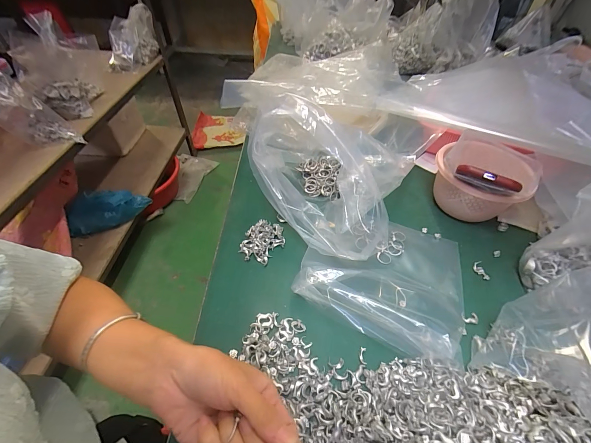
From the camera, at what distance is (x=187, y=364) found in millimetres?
211

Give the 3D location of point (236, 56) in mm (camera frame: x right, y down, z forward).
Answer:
(-496, -1381, 2341)

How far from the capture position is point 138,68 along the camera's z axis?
116.0 cm

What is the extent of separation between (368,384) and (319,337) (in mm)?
73

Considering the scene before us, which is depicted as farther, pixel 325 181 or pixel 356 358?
pixel 325 181

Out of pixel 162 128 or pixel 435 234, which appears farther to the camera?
pixel 162 128

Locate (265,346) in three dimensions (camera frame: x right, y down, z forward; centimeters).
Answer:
(-3.5, 14.7, 33.0)

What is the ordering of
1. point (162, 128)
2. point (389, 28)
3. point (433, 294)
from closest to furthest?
point (433, 294), point (389, 28), point (162, 128)

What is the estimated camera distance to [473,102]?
56.5cm

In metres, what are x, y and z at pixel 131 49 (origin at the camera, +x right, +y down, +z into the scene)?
(-0.695, -0.729, 1.183)

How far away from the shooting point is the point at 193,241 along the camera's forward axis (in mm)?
1309

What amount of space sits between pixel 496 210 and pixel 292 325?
14.51 inches

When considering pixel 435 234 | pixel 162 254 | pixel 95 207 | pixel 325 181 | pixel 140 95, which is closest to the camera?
pixel 435 234

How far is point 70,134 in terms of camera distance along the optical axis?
2.675 ft

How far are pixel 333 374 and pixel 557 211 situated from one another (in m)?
0.436

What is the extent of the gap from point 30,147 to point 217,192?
816 millimetres

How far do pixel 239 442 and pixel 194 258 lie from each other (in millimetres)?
1128

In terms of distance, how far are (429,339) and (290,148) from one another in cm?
43.0

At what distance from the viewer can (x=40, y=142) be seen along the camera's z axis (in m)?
0.811

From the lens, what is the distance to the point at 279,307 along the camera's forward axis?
1.217 ft

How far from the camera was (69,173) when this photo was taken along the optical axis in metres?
1.219

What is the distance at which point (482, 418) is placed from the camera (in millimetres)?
257
